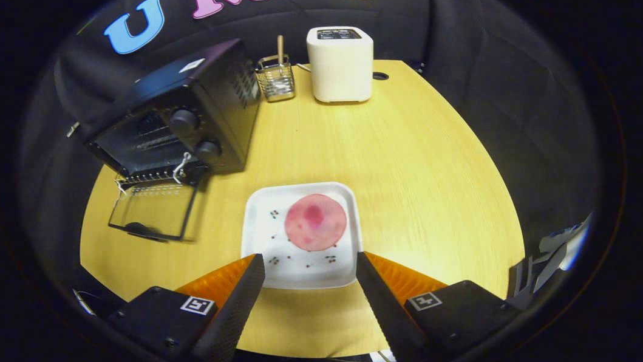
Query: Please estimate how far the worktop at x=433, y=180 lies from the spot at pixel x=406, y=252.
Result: Approximately 14.1 centimeters.
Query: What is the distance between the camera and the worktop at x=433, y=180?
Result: Approximately 28.7 centimeters.
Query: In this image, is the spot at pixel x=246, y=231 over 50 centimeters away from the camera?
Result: No.
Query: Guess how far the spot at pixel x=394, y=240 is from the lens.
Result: Approximately 24.3 centimeters.
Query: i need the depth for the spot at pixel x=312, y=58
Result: Approximately 30.4 centimeters.
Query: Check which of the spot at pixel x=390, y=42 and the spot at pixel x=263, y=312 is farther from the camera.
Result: The spot at pixel x=390, y=42.
